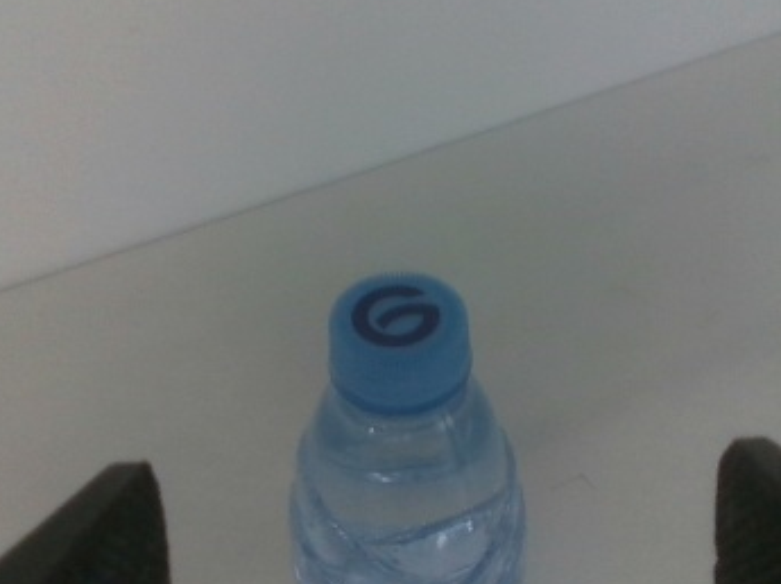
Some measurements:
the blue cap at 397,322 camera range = 0.226 m
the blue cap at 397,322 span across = 0.032 m
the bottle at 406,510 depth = 0.247 m
